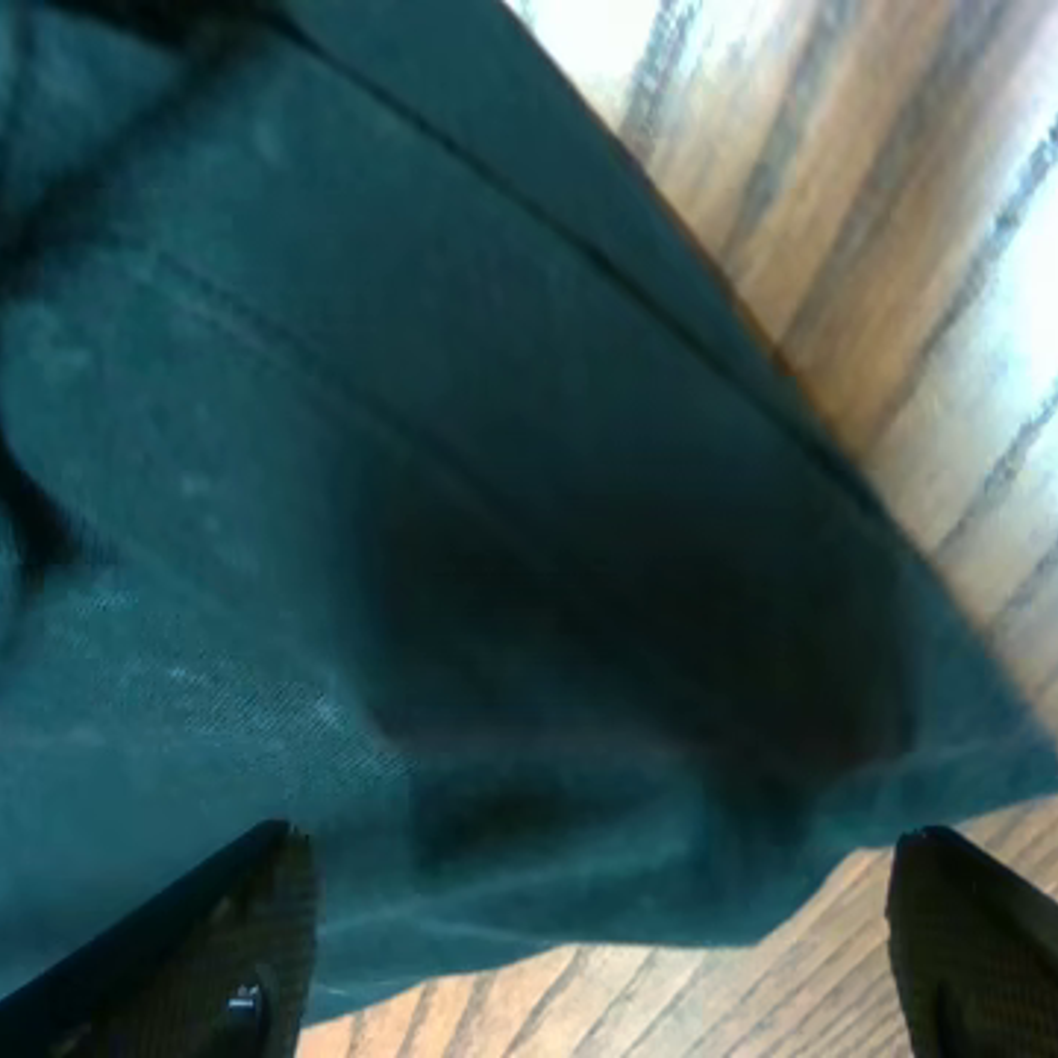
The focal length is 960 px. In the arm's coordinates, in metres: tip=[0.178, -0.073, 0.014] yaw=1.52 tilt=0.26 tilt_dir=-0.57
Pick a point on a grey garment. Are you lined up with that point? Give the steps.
Grey garment: pixel (277, 489)
Going straight down, the gripper lands at: (623, 713)
Error right in the image ≈ -0.037 m
Error up in the image ≈ 0.027 m
Image right, in the arm's axes = (cos(yaw), sin(yaw)) = (cos(1.52), sin(1.52)) = (0.051, 0.999)
Image up, in the arm's axes = (-sin(yaw), cos(yaw)) = (-0.999, 0.051)
Move = error right * image right + error up * image up = -0.037 * (0.051, 0.999) + 0.027 * (-0.999, 0.051) = (-0.029, -0.036) m
New position = tip + move = (0.178, -0.073) + (-0.029, -0.036) = (0.149, -0.109) m
Length of the move = sqrt((-0.029)^2 + (-0.036)^2) = 0.046 m
Lined up (within 0.02 m)? 0.046 >= 0.02, so no
